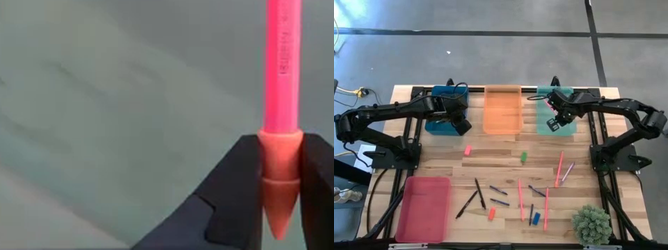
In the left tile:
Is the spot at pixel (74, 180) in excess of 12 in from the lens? no
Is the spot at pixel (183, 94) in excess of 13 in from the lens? no
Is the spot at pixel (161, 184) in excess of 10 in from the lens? no
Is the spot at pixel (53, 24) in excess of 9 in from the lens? no
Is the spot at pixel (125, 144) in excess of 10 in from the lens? no
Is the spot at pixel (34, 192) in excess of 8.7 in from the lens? no
